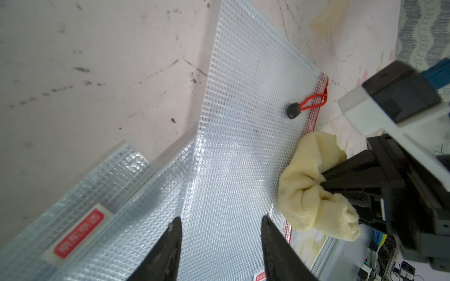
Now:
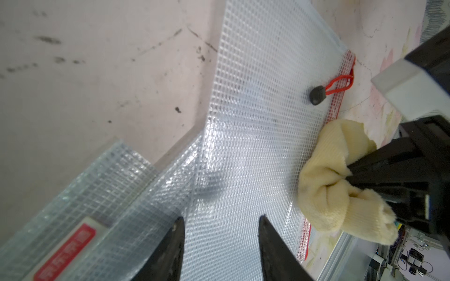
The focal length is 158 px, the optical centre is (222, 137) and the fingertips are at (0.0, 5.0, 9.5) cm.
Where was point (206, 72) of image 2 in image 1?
[197, 91]
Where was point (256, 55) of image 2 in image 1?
[239, 79]
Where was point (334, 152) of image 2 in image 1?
[308, 160]
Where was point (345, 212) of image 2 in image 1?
[316, 212]
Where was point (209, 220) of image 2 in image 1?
[198, 215]
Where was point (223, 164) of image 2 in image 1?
[211, 166]
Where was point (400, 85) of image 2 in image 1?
[354, 107]
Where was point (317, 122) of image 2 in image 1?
[294, 133]
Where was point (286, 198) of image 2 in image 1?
[268, 200]
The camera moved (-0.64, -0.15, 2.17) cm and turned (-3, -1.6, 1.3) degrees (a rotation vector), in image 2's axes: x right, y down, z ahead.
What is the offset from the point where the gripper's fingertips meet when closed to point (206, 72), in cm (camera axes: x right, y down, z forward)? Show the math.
Same point in image 1: (197, 91)
Lens distortion: small
Without the rotation = (197, 91) rotated by (3, 1.6, -1.3) degrees = (200, 83)
Disparity in y = 83 − 72 = 11 px
Pixels from centre = 83 − 137 = -54 px
Depth = (focal length × move down − pixels from centre × move ahead) / disparity = (158 × (-0.15) − (-54) × 2.17) / 11 = (-23.7 − (-117.18)) / 11 = 93.48 / 11 = 8.5 cm
Right of the camera ≈ -0.8 cm
Down from the camera ≈ -3.3 cm
Offset = (right, down, depth) − fingertips = (-0.8, -3.3, 8.5) − (0.0, 5.0, 9.5) = (-0.8, -8.3, -1.0) cm
Is that point where the fingertips would close? no
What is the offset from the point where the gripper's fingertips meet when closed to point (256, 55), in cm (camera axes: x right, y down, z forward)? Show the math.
Same point in image 1: (239, 79)
Lens distortion: small
Without the rotation = (239, 79) rotated by (3, 1.6, -1.3) degrees = (242, 69)
Disparity in x = 242 − 256 = -14 px
Pixels from centre = 242 − 222 = 20 px
Depth = (focal length × move right − pixels from centre × move ahead) / disparity = (158 × (-0.64) − 20 × 2.17) / (-14) = (-101.12 − 43.4) / (-14) = -144.52 / (-14) = 10.3 cm
Right of the camera ≈ 2.3 cm
Down from the camera ≈ -5.0 cm
Offset = (right, down, depth) − fingertips = (2.3, -5.0, 10.3) − (0.0, 5.0, 9.5) = (2.3, -10.0, 0.8) cm
Is that point where the fingertips would close? no
